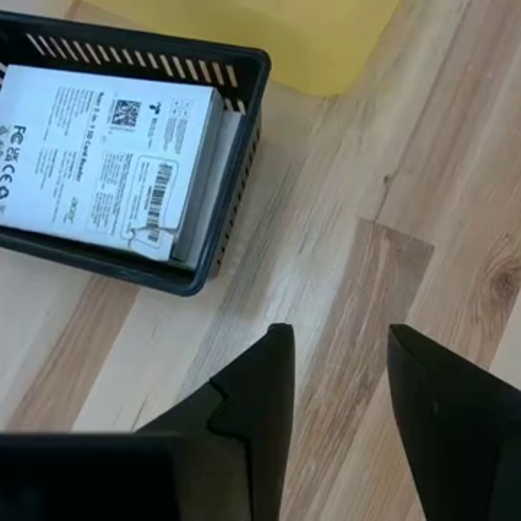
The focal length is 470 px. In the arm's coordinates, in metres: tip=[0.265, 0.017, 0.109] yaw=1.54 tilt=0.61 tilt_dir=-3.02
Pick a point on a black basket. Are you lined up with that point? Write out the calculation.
Black basket: pixel (16, 38)
Where the gripper would land if lowered vertically: (350, 367)
Gap right in the image ≈ -0.164 m
Gap up in the image ≈ 0.163 m
Image right, in the arm's axes = (cos(yaw), sin(yaw)) = (cos(1.54), sin(1.54)) = (0.031, 1.000)
Image up, in the arm's axes = (-sin(yaw), cos(yaw)) = (-1.000, 0.031)
Move = gap right · image right + gap up · image up = -0.164 · (0.031, 1.000) + 0.163 · (-1.000, 0.031) = (-0.168, -0.159) m
Goal = tip + move = (0.265, 0.017) + (-0.168, -0.159) = (0.097, -0.142) m
Distance to move = √((-0.168)² + (-0.159)²) = 0.231 m
Lined up (within 0.02 m)? 0.231 ≥ 0.02, so no
